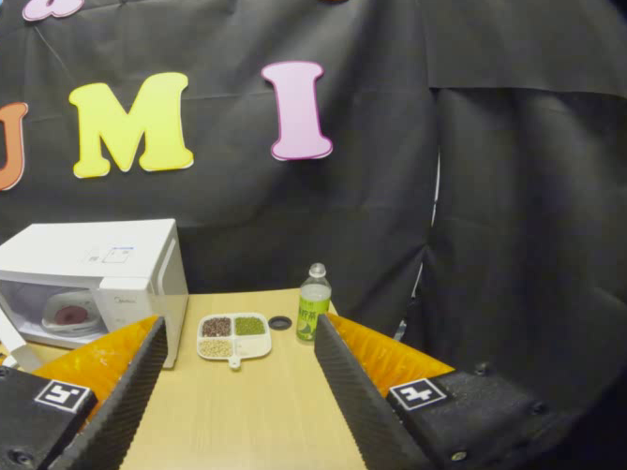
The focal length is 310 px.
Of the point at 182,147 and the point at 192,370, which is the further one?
the point at 182,147

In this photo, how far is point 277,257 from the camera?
0.921m

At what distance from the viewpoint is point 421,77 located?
0.774 m

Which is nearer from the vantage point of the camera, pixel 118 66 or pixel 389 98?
pixel 118 66

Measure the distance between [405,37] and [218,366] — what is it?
1.109 meters

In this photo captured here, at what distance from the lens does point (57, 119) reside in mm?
535

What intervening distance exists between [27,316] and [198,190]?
24.06 inches

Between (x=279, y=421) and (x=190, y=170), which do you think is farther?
(x=190, y=170)

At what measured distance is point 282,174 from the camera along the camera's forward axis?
0.812m

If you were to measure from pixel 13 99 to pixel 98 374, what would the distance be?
99.4cm

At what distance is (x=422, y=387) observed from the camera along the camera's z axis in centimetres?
8.3

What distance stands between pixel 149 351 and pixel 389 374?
97 mm

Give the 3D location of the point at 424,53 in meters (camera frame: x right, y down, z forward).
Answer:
(0.401, -0.611, 0.740)

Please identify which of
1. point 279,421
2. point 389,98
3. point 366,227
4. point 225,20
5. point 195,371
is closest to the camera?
point 279,421

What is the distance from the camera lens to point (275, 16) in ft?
2.040

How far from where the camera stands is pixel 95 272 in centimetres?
39.5

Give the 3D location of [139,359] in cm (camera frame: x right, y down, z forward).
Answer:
(-6.3, 5.8, 9.4)

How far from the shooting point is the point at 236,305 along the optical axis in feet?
2.456

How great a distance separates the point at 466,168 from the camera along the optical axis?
78.8cm

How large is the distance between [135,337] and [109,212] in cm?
80.1

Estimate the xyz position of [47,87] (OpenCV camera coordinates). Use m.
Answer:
(-0.708, -0.464, 0.479)

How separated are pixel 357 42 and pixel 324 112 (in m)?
0.273

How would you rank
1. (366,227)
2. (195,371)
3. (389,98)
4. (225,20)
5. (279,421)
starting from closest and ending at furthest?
(279,421) < (195,371) < (225,20) < (389,98) < (366,227)
